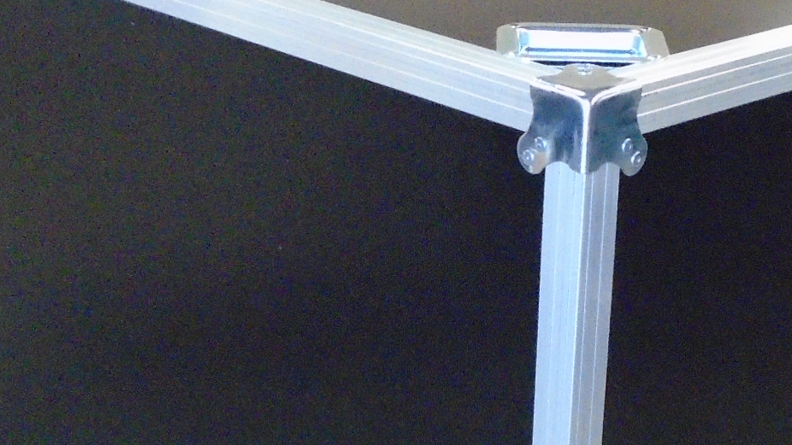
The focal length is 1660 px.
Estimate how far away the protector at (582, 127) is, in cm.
98.3
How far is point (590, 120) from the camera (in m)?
0.956
